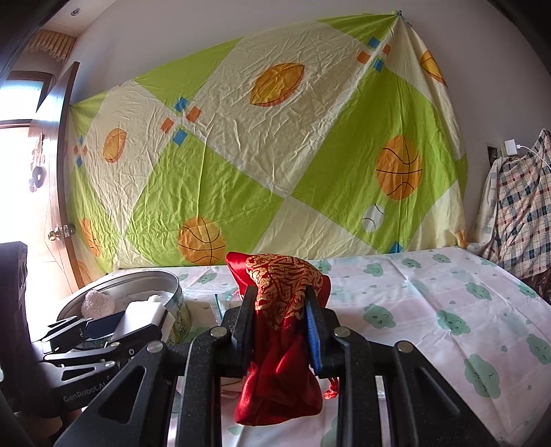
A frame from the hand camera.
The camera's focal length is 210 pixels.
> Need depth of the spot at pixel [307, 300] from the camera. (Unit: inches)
It's roughly 4.1 in from the lens.
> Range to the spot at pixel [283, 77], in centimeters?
Its depth is about 40.8 cm.
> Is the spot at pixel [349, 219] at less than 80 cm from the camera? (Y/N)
Y
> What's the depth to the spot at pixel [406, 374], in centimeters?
That's 5.0 cm.
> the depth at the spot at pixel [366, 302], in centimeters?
It's roughly 30.6 cm from the lens.
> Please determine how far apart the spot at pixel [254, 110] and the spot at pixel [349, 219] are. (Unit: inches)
Roughly 13.9 in.
